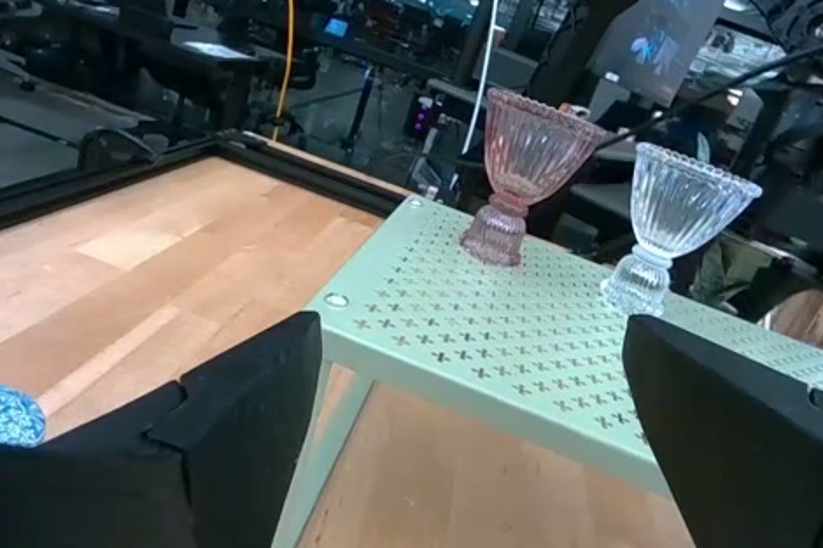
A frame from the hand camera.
To centre the pink stemmed holder at 540,142 in the photo, should the camera be panned left or right?
(a) right
(b) left
=> a
Which vertical line of a 3x3 composition grid lies farther from the pink stemmed holder at 540,142: left or right?
(a) right
(b) left
=> b
